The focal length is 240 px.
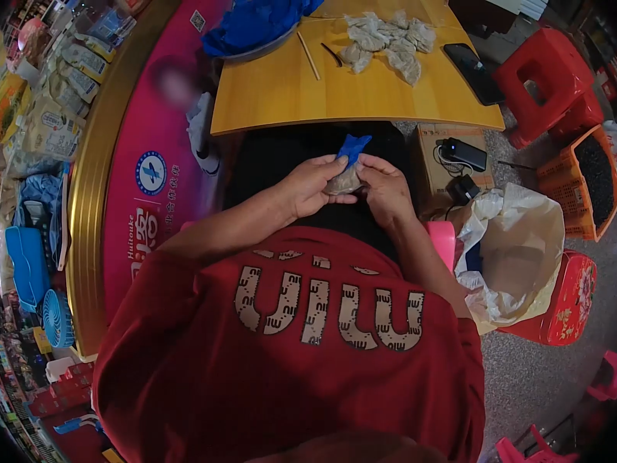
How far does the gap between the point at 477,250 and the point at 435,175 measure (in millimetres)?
390

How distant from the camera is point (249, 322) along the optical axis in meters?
0.159

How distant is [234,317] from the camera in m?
0.159

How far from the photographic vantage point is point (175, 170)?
18.35 inches

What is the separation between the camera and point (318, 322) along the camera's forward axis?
17.4 cm

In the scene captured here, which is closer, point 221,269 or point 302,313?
point 302,313

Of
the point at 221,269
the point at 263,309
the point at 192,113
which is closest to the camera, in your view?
the point at 263,309

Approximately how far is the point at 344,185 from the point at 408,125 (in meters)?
0.717

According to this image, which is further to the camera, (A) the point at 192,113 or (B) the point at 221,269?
(A) the point at 192,113

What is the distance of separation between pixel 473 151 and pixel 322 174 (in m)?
0.656

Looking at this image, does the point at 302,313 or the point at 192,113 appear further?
the point at 192,113

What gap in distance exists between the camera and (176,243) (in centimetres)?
26.5

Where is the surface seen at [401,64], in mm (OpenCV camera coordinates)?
(177, -306, 336)

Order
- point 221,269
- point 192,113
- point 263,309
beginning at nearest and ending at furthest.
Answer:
point 263,309 → point 221,269 → point 192,113

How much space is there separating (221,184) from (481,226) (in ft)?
2.278

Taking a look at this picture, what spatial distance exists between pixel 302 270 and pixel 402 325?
0.321ft

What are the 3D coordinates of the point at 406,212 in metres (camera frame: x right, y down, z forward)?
(0.127, -0.024, 0.289)

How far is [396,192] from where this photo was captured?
0.948ft

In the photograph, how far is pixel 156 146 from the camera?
39.7cm

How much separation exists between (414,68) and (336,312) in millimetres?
434

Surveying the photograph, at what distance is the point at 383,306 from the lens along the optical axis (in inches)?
7.33

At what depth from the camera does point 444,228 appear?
33.3 cm

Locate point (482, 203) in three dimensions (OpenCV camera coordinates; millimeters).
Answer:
(389, -58, 422)
